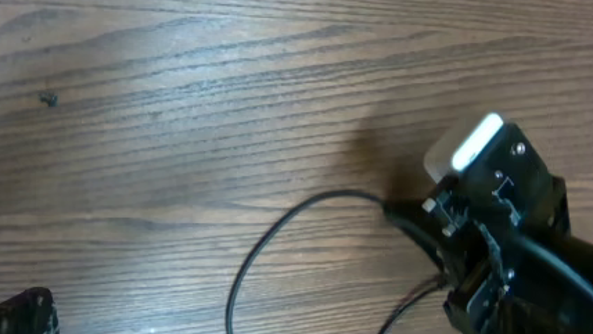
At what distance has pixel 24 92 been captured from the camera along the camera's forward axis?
0.252m

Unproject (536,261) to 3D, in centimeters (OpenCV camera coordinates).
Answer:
(12.5, 4.9, 23.8)

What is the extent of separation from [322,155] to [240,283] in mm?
107

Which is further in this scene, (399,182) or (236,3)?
(399,182)

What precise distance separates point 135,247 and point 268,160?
104mm

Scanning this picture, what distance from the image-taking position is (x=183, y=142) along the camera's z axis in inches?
11.34

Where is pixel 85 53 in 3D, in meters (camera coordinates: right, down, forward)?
(-0.125, -0.067, 0.260)

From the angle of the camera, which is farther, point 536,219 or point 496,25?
point 496,25

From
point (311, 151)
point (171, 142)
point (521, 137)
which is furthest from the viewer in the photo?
point (311, 151)

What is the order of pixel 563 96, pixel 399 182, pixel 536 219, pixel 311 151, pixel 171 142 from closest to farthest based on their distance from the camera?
pixel 536 219 < pixel 171 142 < pixel 311 151 < pixel 399 182 < pixel 563 96

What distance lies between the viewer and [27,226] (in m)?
0.263

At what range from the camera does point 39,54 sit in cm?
25.2

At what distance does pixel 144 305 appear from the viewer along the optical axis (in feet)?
0.970

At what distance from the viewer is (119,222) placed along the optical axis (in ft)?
0.925

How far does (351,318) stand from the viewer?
1.161 feet

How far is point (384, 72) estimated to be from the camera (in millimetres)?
331

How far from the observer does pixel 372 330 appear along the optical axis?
14.27 inches

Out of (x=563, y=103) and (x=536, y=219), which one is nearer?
(x=536, y=219)

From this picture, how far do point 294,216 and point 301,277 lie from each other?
0.047 metres

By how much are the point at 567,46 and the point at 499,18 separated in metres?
0.078

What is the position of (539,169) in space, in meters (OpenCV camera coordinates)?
(0.135, 0.001, 0.253)

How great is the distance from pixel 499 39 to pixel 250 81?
209 mm

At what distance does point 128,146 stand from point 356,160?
160mm
